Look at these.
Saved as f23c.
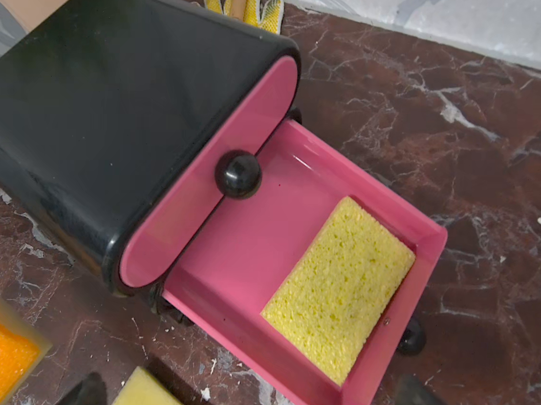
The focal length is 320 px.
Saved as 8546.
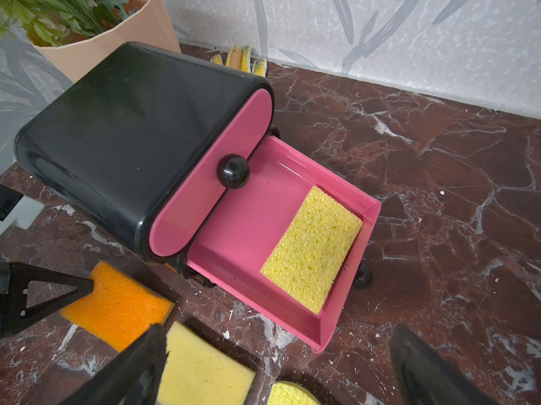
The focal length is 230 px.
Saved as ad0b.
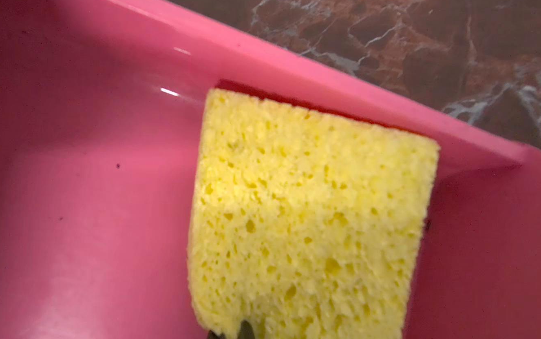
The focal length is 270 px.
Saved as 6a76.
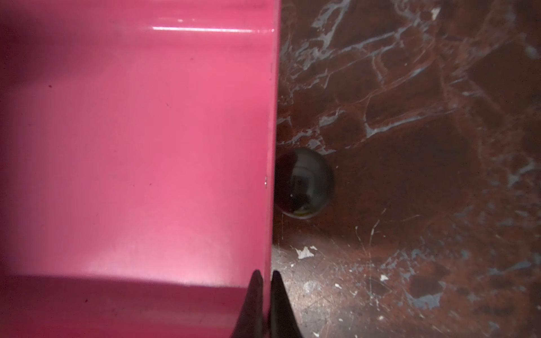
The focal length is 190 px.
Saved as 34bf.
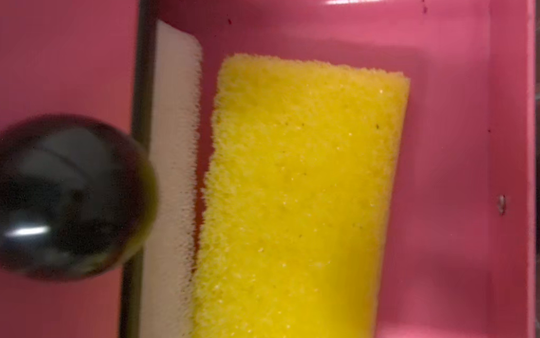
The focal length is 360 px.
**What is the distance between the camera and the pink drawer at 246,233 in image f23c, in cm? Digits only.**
27.9

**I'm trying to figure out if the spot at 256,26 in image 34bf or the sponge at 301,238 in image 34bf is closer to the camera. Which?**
sponge at 301,238 in image 34bf

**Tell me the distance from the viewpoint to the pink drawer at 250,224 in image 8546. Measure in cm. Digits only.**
27.9

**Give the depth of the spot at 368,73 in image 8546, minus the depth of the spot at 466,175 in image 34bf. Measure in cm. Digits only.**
35.0

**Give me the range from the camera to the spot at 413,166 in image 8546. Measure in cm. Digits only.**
35.5

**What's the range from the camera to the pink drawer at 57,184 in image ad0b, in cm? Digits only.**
8.2

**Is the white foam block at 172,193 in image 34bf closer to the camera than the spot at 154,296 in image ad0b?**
no

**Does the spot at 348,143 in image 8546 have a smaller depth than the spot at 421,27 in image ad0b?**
no

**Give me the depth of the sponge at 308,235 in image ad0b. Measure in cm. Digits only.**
9.1

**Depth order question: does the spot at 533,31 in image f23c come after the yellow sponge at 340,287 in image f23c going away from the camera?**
yes

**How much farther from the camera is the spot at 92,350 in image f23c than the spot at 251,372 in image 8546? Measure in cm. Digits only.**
5.6

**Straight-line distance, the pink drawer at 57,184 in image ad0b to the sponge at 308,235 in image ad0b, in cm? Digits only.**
8.5

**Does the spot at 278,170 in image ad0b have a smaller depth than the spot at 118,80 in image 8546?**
yes

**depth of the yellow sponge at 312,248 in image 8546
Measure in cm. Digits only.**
26.6

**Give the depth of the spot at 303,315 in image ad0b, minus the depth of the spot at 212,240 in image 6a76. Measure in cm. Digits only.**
-3.8

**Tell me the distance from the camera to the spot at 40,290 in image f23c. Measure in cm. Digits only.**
34.3

